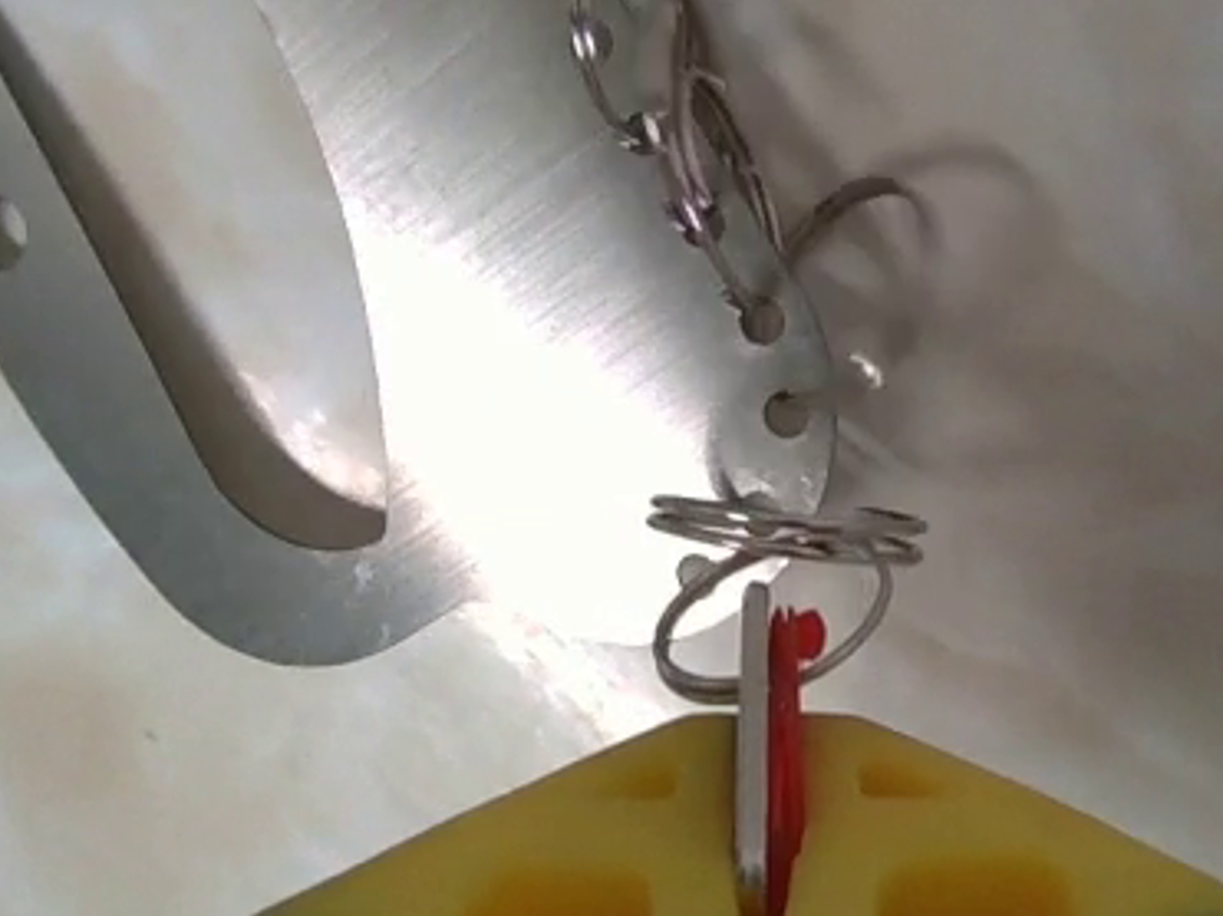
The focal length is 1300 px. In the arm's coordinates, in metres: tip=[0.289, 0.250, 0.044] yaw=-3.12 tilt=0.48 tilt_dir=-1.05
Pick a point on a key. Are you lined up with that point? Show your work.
Key: pixel (756, 696)
Spot straight below the gripper: (854, 641)
Offset right in the image ~ 0.001 m
Offset up in the image ~ 0.010 m (measured parallel to the ground, though from here the point appears below the landing spot)
Image right, in the arm's axes = (cos(yaw), sin(yaw)) = (cos(-3.12), sin(-3.12)) = (-1.000, -0.022)
Image up, in the arm's axes = (-sin(yaw), cos(yaw)) = (0.022, -1.000)
Move = offset right * image right + offset up * image up = 0.001 * (-1.000, -0.022) + 0.010 * (0.022, -1.000) = (-0.001, -0.010) m
Goal = tip + move = (0.289, 0.250) + (-0.001, -0.010) = (0.288, 0.240) m
Length of the move = sqrt((-0.001)**2 + (-0.010)**2) = 0.010 m
Lined up (within 0.02 m)? 0.010 < 0.02, so yes
